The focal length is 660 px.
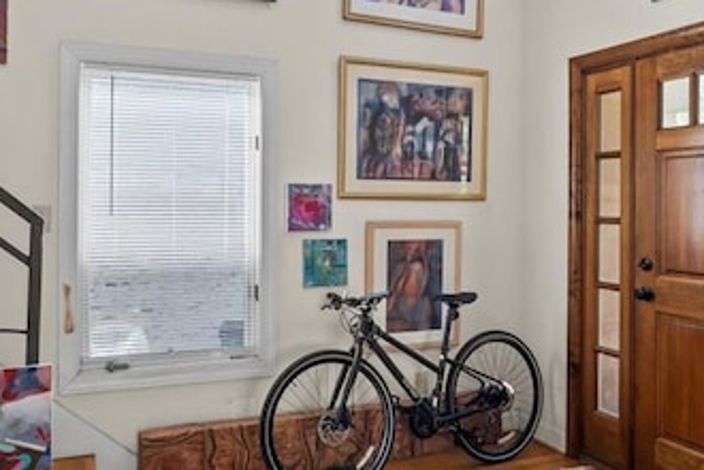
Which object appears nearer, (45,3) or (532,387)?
(45,3)

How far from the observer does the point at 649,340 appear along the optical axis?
132 inches

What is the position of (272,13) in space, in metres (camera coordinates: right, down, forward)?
(-0.41, -1.14, 3.28)

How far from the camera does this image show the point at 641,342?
3391mm

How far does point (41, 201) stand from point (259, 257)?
3.50 feet

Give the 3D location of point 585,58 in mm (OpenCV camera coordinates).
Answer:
(1250, -958, 3600)

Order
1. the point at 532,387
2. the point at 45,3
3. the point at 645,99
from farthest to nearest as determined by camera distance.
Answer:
the point at 532,387 > the point at 645,99 > the point at 45,3

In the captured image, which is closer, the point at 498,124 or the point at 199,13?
the point at 199,13

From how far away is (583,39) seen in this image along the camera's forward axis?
361 centimetres

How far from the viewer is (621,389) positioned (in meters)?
3.50

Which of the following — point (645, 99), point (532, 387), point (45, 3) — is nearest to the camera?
point (45, 3)

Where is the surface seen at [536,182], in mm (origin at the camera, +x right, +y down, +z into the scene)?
(1077, -319, 3963)

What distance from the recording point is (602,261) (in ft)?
11.9

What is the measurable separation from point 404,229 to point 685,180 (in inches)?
54.1

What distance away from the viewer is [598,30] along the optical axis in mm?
3514

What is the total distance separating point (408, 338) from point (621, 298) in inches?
43.8

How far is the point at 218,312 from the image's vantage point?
3.27 meters

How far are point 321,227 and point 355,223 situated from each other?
21 cm

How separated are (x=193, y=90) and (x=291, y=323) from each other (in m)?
1.29

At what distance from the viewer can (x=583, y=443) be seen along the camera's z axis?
12.4 ft

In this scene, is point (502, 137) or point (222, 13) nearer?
point (222, 13)

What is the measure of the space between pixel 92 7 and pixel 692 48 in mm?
2750

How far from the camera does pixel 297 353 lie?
3.46 m
